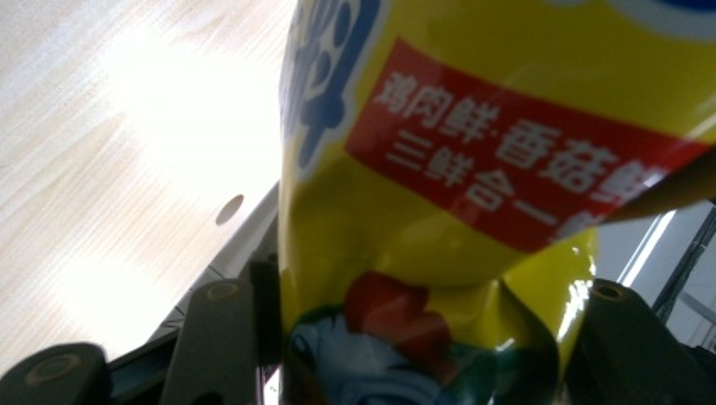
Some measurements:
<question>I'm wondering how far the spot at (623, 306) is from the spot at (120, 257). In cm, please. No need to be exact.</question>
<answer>42</answer>
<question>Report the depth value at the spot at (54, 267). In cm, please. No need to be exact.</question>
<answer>29</answer>
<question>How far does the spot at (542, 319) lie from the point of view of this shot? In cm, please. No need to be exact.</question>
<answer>6</answer>
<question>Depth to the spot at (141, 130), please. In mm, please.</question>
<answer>261</answer>
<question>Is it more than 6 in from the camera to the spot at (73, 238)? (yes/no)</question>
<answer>yes</answer>
